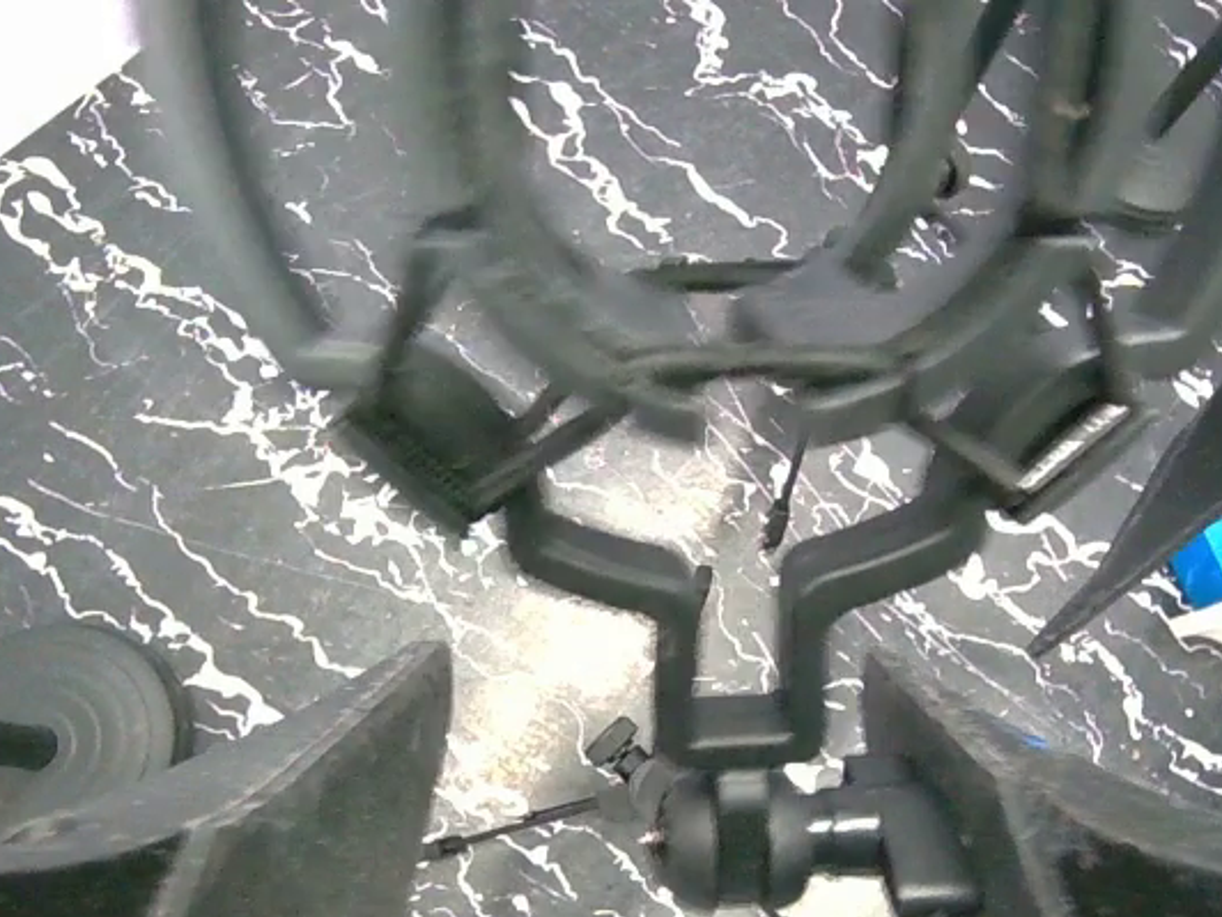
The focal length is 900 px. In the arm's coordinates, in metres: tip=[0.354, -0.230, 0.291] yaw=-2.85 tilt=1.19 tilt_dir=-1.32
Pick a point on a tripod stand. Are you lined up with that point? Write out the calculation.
Tripod stand: pixel (602, 748)
Going straight down, the gripper lands at: (592, 782)
Error right in the picture ≈ 0.004 m
Error up in the picture ≈ 0.016 m
Picture right, in the arm's axes = (cos(yaw), sin(yaw)) = (cos(-2.85), sin(-2.85)) = (-0.958, -0.287)
Picture up, in the arm's axes = (-sin(yaw), cos(yaw)) = (0.287, -0.958)
Move = error right × picture right + error up × picture up = 0.004 × (-0.958, -0.287) + 0.016 × (0.287, -0.958) = (0.001, -0.016) m
Goal = tip + move = (0.354, -0.230) + (0.001, -0.016) = (0.355, -0.246) m
Distance to move = √(0.001² + (-0.016)²) = 0.016 m
Lined up (within 0.02 m)? 0.016 < 0.02, so yes
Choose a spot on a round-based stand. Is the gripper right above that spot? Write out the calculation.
Round-based stand: pixel (72, 690)
Going straight down, the gripper lands at: (592, 782)
Error right in the picture ≈ -0.222 m
Error up in the picture ≈ 0.032 m
Picture right, in the arm's axes = (cos(yaw), sin(yaw)) = (cos(-2.85), sin(-2.85)) = (-0.958, -0.287)
Picture up, in the arm's axes = (-sin(yaw), cos(yaw)) = (0.287, -0.958)
Move = error right × picture right + error up × picture up = -0.222 × (-0.958, -0.287) + 0.032 × (0.287, -0.958) = (0.222, 0.033) m
Goal = tip + move = (0.354, -0.230) + (0.222, 0.033) = (0.576, -0.197) m
Distance to move = √(0.222² + 0.033²) = 0.224 m
Lined up (within 0.02 m)? 0.224 ≥ 0.02, so no
